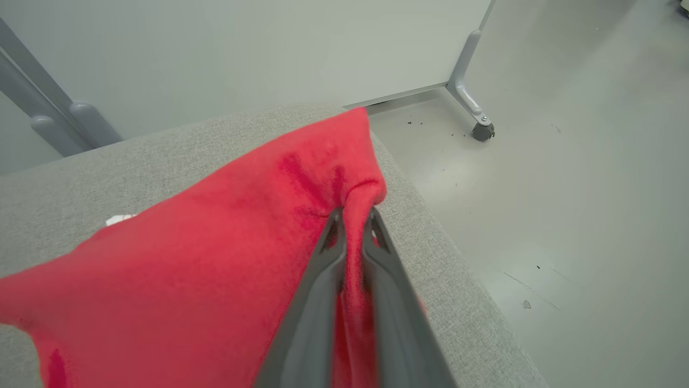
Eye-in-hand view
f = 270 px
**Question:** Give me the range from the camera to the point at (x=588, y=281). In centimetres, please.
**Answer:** 60.6

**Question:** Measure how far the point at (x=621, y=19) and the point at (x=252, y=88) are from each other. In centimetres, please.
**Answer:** 216.6

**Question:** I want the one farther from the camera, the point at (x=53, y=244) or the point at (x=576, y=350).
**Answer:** point at (x=576, y=350)

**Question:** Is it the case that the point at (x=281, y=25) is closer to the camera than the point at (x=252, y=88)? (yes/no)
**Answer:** yes

